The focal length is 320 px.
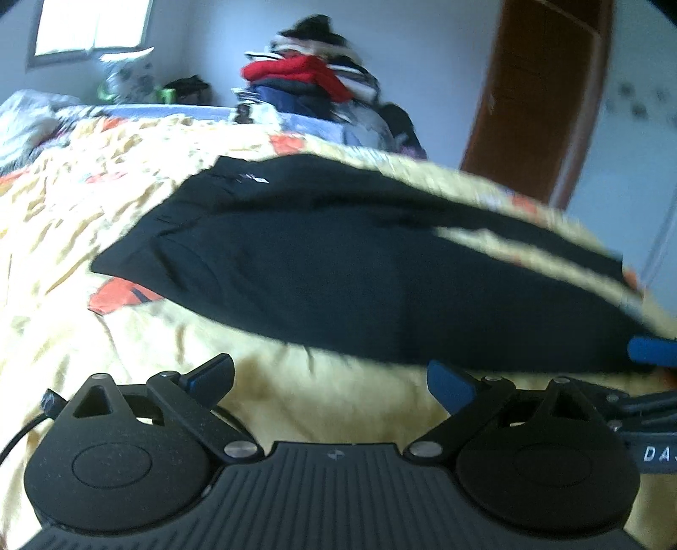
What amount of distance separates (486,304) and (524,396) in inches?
6.31

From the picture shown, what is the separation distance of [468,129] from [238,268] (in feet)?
7.87

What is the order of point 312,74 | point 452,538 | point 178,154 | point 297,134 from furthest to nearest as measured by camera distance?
point 312,74, point 297,134, point 178,154, point 452,538

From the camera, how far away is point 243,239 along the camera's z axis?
270 mm

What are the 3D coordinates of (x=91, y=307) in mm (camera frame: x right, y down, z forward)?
(-175, 14, 173)

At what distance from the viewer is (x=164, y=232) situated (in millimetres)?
258

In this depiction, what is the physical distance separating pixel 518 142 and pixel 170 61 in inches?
108.20

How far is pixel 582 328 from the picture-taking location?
233 mm

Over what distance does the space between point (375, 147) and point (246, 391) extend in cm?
184.8

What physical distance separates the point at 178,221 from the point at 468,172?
92.47 inches

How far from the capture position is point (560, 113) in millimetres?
1712

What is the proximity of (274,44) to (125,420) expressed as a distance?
2.34 metres

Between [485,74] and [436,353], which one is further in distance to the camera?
[485,74]

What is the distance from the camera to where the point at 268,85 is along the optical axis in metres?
1.49

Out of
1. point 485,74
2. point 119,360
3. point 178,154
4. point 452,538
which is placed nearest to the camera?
point 452,538

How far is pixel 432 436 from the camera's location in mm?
67

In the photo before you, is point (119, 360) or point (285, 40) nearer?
point (119, 360)

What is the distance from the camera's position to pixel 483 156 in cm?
207.9

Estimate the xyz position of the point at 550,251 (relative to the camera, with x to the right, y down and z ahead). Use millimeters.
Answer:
(332, -57, 421)

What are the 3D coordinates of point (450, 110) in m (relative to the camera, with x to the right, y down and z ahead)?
(0.818, -1.311, 1.993)

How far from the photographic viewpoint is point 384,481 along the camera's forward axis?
5.2 cm

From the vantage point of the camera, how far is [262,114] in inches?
32.81

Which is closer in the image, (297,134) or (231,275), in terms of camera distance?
(231,275)
